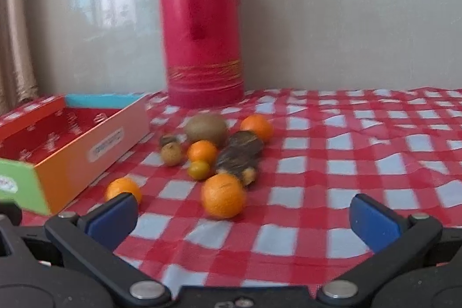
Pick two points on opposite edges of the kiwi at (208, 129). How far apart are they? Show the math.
Real span ≈ 5.6 cm
Endpoints: (185, 125), (228, 133)
Apparent span = sqrt((228 - 185)^2 + (133 - 125)^2) = 44 px
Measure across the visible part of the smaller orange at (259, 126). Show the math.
Real span ≈ 4.0 cm
Endpoints: (245, 118), (272, 134)
Apparent span = sqrt((272 - 245)^2 + (134 - 118)^2) = 31 px
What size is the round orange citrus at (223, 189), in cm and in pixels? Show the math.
Real span ≈ 3.8 cm
Endpoints: (223, 173), (223, 218)
Apparent span = 218 - 173 = 45 px
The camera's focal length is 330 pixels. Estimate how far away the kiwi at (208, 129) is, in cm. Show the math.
Distance from the camera = focal length * real span / apparent span = 330 * 5.6 / 44 = 42.0 cm
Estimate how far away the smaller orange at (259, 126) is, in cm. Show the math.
Distance from the camera = focal length * real span / apparent span = 330 * 4.0 / 31 = 42.6 cm
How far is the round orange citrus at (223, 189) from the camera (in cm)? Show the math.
Distance from the camera = focal length * real span / apparent span = 330 * 3.8 / 45 = 27.9 cm
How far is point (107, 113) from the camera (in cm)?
48.6
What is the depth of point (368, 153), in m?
0.367
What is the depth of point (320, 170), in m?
0.342
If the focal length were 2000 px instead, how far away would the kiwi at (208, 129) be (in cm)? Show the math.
Distance from the camera = focal length * real span / apparent span = 2000 * 5.6 / 44 = 254.5 cm
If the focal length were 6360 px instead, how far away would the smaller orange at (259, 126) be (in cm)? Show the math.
Distance from the camera = focal length * real span / apparent span = 6360 * 4.0 / 31 = 820.6 cm
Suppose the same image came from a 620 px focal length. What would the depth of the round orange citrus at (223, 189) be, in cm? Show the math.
Distance from the camera = focal length * real span / apparent span = 620 * 3.8 / 45 = 52.4 cm
